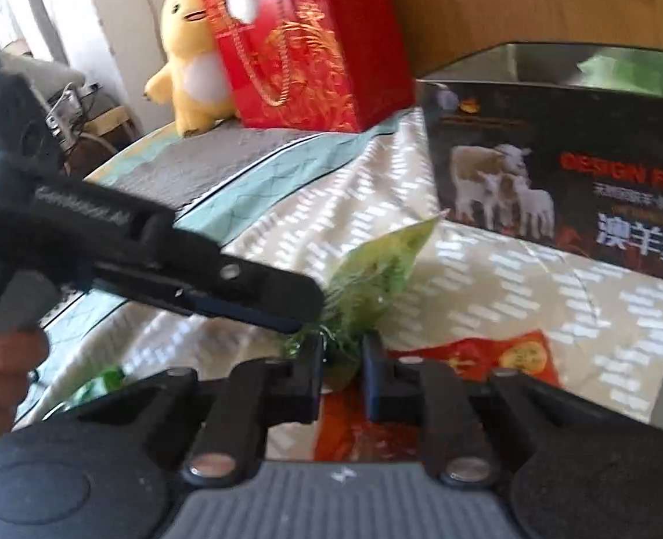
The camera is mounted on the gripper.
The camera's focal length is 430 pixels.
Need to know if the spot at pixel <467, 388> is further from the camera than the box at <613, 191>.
no
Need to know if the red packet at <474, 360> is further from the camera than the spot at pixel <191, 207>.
no
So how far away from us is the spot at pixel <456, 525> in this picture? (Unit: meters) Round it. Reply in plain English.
The spot at pixel <456, 525> is at a depth of 0.05 m.
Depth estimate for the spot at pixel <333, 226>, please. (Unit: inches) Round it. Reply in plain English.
From the lens, the spot at pixel <333, 226> is about 11 in away.
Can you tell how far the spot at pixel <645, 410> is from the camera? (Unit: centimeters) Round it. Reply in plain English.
The spot at pixel <645, 410> is at a depth of 12 cm.
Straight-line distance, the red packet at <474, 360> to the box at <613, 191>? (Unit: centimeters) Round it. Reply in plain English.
The real-world distance between the red packet at <474, 360> and the box at <613, 191> is approximately 10 cm.
